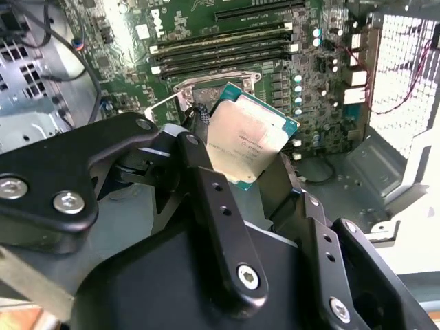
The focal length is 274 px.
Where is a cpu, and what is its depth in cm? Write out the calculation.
Position in the image: (251, 135)
Opposite edges: (209, 119), (274, 157)
Size in pixels = sqrt((274 - 209)^2 + (157 - 119)^2) = 75 px
Physical size ≈ 4.3 cm
Distance from the camera = focal length * physical size / size in pixels = 274 * 4.3 / 75 = 15.7 cm
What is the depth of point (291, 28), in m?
0.269
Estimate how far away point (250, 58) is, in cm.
30.2
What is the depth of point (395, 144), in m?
0.257
